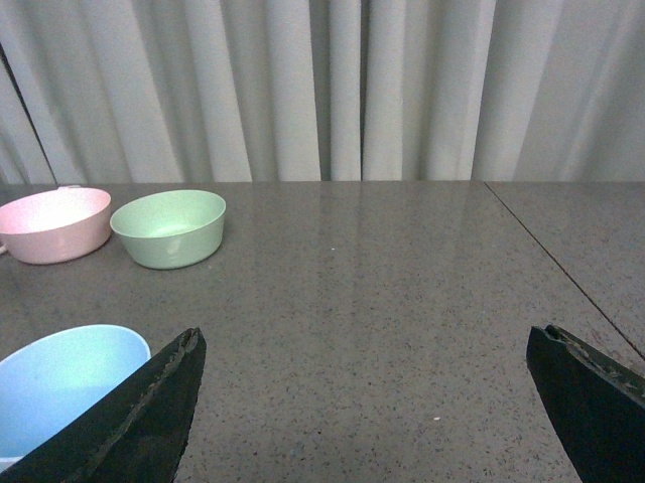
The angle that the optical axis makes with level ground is 29 deg.
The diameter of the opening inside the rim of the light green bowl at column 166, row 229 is 117 mm.
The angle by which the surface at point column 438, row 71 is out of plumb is 4 deg.
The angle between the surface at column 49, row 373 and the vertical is 8 deg.
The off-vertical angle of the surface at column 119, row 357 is 13 deg.
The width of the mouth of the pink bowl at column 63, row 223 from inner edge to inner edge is 110 mm.
